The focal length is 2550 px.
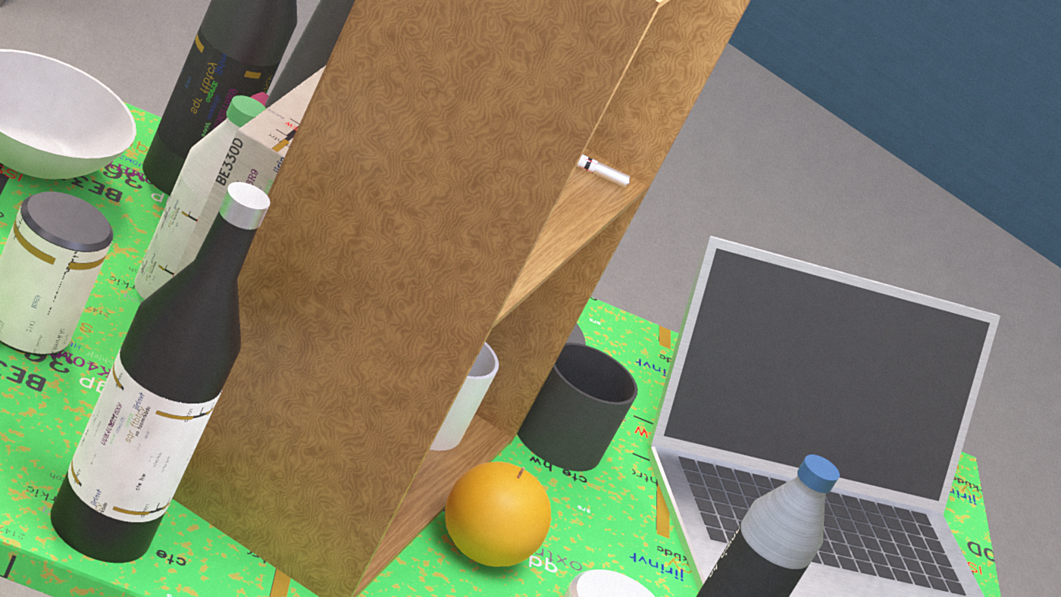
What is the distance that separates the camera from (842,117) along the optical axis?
5.47 metres

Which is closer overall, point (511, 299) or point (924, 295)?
point (511, 299)

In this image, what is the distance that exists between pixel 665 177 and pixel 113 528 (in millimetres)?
3134

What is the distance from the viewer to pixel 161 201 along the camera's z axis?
7.393 ft

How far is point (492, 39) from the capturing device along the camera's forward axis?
168.6cm

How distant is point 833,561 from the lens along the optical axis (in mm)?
2218

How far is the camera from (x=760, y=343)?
7.459ft

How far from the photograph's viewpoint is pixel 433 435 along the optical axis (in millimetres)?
1808

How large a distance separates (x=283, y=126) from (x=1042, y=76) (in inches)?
141.10

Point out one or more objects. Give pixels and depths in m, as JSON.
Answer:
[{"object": "battery", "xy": [603, 171], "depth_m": 2.014}]

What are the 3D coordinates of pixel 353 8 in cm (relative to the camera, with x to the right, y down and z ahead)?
(-11.9, -19.6, 172.2)

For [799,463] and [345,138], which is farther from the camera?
[799,463]

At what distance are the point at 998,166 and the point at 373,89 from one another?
3.76 meters

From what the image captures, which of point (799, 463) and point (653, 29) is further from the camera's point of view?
point (799, 463)

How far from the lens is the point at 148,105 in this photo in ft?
13.92

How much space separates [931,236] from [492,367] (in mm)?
3185

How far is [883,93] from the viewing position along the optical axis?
5.41m

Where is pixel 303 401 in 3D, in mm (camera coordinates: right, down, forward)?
(-164, 74, 1839)
